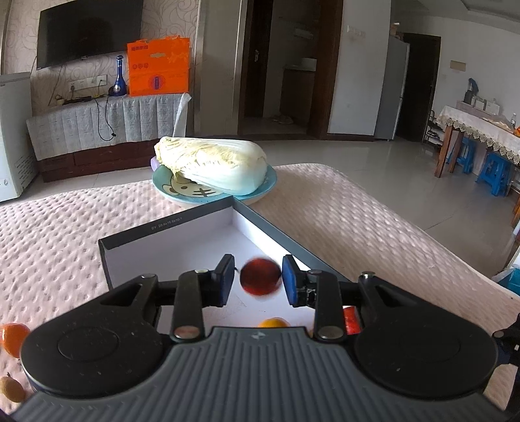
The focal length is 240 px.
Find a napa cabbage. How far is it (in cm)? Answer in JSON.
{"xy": [214, 162], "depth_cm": 35.1}
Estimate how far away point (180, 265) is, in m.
0.250
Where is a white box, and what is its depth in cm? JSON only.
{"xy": [182, 242], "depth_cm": 27.3}
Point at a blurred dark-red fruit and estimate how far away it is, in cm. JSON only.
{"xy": [261, 276], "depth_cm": 14.1}
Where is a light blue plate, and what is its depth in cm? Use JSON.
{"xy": [260, 192], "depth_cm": 37.4}
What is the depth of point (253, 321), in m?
0.201
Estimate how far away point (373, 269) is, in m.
0.267
